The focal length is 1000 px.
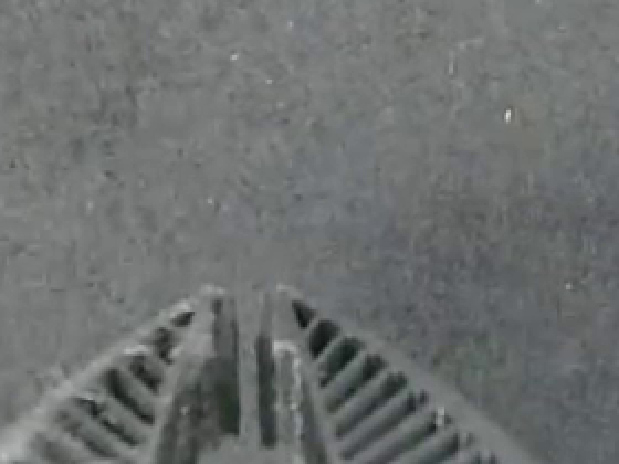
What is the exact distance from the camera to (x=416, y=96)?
0.171 meters

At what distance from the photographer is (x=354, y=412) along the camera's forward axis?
11.0 cm

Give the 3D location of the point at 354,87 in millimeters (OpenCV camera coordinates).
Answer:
(8, -25, 171)

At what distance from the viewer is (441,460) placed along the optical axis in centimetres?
10.4

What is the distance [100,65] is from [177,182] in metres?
0.024

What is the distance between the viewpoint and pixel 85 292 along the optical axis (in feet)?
0.540

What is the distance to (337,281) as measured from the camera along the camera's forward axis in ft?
0.545

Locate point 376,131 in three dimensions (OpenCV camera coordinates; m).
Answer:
(0.011, -0.017, 0.170)

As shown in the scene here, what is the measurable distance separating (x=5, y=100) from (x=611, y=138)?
0.337 ft

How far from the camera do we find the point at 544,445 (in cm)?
16.4

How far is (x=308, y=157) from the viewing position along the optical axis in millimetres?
169

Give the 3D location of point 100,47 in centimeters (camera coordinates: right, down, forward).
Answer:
(-3.6, -3.1, 17.0)

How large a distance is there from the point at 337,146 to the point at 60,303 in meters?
0.052

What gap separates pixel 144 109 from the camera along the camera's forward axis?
0.169m

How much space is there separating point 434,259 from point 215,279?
36 millimetres

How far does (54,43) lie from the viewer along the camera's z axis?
17.0cm

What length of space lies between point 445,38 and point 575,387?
0.063 m

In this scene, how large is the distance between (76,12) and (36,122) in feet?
0.067
